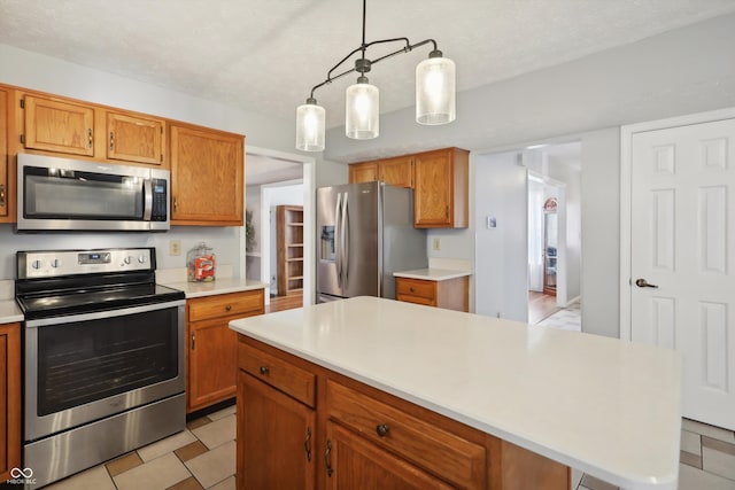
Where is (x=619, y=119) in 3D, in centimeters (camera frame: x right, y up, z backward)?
(181, 90, -264)

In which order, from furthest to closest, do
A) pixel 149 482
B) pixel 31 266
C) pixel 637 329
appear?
pixel 637 329, pixel 31 266, pixel 149 482

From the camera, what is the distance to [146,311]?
2209 mm

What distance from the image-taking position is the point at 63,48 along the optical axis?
231 cm

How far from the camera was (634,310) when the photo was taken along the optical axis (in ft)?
9.09

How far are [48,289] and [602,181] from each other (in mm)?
3937

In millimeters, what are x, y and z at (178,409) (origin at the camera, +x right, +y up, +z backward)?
(-1215, -1056, -2371)

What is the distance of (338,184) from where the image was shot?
14.3 ft

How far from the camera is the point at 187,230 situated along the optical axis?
9.98 ft

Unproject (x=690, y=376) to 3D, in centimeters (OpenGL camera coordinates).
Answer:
(225, -92, -256)

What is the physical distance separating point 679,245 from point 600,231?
49 centimetres

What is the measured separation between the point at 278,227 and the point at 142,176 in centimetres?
502

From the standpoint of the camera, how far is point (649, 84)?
7.30ft

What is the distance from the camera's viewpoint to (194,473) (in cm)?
198

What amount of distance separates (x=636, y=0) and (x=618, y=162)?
1261 millimetres

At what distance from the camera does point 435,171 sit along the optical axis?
3619 millimetres

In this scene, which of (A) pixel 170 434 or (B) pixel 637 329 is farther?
(B) pixel 637 329

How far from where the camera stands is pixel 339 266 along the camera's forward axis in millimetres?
3750

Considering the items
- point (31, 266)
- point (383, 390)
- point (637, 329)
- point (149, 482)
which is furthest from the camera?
point (637, 329)

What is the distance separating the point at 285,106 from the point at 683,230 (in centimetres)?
326

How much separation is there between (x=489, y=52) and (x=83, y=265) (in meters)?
2.99

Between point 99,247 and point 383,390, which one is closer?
point 383,390

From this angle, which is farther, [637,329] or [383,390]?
[637,329]
